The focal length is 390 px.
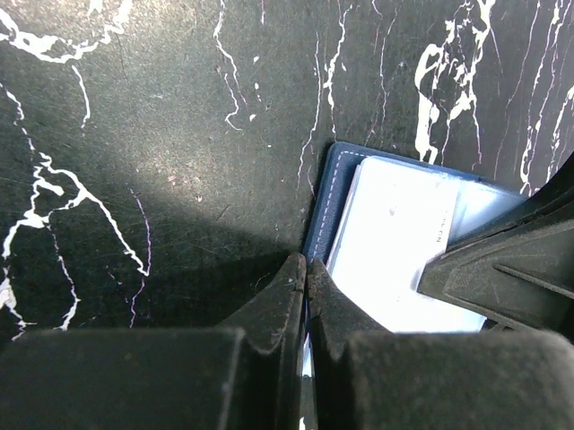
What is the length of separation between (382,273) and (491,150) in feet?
0.393

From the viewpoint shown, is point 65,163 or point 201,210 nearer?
point 65,163

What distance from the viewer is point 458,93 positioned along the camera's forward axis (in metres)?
0.186

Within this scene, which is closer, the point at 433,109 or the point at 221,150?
the point at 221,150

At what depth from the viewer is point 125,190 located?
10.4cm

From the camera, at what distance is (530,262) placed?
0.167 metres

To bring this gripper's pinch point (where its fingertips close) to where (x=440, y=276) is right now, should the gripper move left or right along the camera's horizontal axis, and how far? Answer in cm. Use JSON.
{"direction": "right", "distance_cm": 6.3}

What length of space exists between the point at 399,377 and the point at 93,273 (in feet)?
0.314

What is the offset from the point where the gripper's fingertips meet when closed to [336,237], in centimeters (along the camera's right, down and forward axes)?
(1.3, -1.0, 0.5)

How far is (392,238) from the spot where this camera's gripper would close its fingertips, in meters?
0.043

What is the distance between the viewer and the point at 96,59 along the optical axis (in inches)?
3.58

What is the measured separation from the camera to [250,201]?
0.129 meters

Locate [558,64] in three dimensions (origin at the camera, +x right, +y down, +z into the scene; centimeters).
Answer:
(18.6, -10.3, 25.2)

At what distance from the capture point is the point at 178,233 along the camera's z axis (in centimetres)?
11.6

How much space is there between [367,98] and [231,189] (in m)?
0.066

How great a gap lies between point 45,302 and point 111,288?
15mm

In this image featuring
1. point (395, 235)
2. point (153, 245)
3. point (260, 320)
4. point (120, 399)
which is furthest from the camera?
point (395, 235)

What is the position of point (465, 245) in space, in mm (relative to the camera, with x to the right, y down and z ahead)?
(84, 15, 177)

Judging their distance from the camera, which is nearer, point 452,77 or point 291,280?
point 291,280

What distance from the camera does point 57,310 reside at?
0.102 meters

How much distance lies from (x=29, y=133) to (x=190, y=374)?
3.14 inches

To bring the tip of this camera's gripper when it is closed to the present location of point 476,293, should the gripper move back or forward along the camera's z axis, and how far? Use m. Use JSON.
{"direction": "forward", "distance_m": 0.023}

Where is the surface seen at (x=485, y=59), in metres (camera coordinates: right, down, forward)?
(0.103, -0.080, 0.193)

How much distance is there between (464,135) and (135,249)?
172mm

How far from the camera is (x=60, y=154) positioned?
0.092 meters

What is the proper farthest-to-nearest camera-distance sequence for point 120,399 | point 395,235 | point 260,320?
1. point 395,235
2. point 260,320
3. point 120,399

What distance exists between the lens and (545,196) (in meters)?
0.181
